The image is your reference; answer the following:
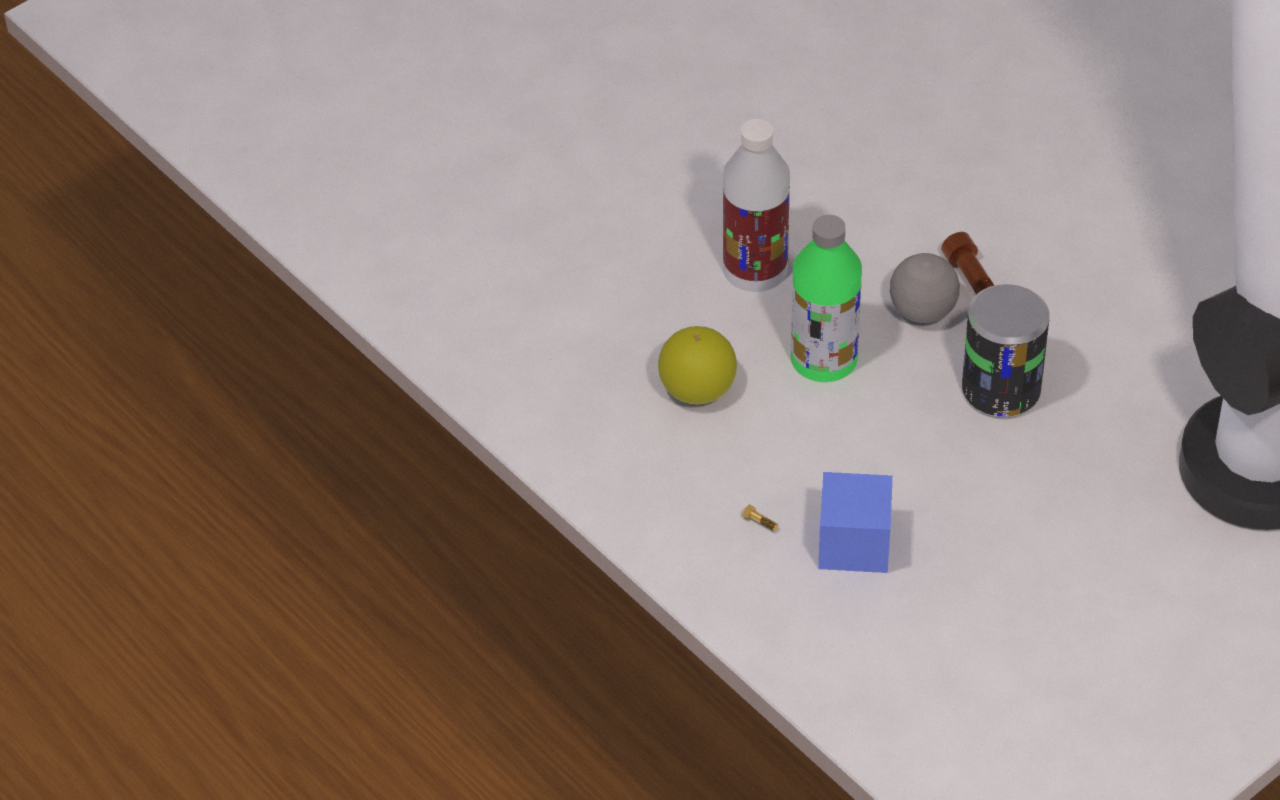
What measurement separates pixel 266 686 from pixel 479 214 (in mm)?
704

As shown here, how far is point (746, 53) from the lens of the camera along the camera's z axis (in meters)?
3.29

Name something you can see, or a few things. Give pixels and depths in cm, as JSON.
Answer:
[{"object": "can", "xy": [1005, 350], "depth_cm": 288.7}]

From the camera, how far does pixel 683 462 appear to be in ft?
9.62

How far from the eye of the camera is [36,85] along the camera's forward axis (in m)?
4.21

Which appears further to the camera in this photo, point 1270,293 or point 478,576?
point 478,576

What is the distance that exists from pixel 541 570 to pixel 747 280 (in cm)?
71.3

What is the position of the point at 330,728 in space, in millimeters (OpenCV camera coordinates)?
(-342, 363, 3525)

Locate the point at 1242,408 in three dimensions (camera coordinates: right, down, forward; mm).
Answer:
(523, 7, 2768)

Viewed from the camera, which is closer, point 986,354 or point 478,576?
point 986,354

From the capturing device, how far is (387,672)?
357.4 centimetres

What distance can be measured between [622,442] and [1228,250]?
0.63 meters

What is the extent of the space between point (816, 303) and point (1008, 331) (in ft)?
0.58

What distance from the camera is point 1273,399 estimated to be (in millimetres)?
2729

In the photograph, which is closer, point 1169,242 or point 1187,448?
point 1187,448

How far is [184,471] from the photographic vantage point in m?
3.77

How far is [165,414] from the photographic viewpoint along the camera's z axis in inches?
150.82

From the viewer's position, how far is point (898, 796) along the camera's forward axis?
2689mm
